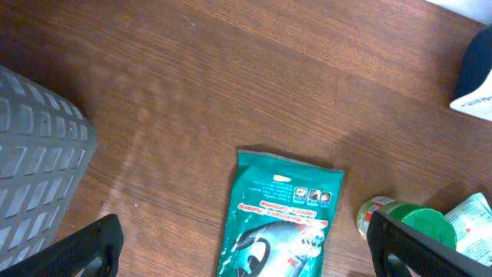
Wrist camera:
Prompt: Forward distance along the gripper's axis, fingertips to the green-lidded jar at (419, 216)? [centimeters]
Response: 12.4 centimeters

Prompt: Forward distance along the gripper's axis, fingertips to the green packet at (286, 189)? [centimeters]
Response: 18.2 centimeters

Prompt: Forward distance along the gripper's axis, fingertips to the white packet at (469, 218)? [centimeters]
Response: 16.9 centimeters

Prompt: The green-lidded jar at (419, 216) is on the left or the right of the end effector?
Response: right

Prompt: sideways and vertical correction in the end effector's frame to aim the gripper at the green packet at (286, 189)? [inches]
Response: right: 2.0 inches, then down: 4.8 inches

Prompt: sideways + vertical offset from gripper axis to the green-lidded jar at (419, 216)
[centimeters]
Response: right: 17.9 centimeters, then down: 11.3 centimeters

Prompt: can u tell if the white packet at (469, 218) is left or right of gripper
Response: right

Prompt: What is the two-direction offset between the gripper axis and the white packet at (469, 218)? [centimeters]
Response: right: 28.5 centimeters, then down: 15.8 centimeters

